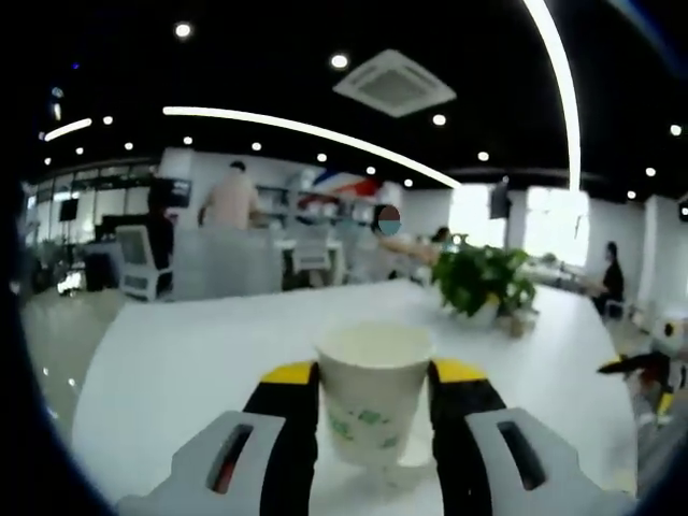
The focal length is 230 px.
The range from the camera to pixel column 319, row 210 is 5.29 m.
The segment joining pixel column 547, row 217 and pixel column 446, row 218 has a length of 2.88 m.
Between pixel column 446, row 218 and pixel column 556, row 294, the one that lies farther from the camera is pixel column 446, row 218.
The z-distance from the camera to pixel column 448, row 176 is 5.42 m.
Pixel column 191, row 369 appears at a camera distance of 0.32 m.
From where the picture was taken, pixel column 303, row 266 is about 2.68 m away.
